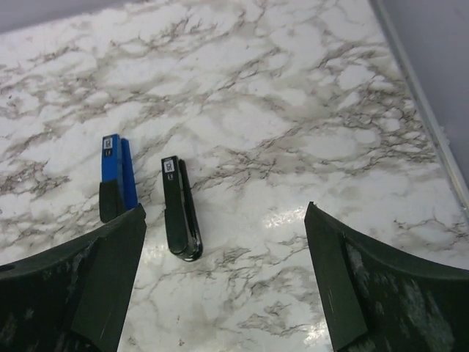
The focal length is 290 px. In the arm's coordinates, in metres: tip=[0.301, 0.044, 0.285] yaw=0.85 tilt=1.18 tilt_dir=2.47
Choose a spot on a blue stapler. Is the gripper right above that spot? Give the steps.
Blue stapler: pixel (118, 191)
Spot straight below the gripper: (253, 248)
Error right in the image ≈ -0.181 m
Error up in the image ≈ 0.075 m
Image right, in the arm's axes = (cos(yaw), sin(yaw)) = (cos(0.85), sin(0.85)) = (0.660, 0.751)
Image up, in the arm's axes = (-sin(yaw), cos(yaw)) = (-0.751, 0.660)
Move = error right × image right + error up × image up = -0.181 × (0.660, 0.751) + 0.075 × (-0.751, 0.660) = (-0.176, -0.086) m
New position = tip + move = (0.301, 0.044) + (-0.176, -0.086) = (0.125, -0.042) m
Length of the move = √((-0.176)² + (-0.086)²) = 0.196 m
Lined up (within 0.02 m)? 0.196 ≥ 0.02, so no
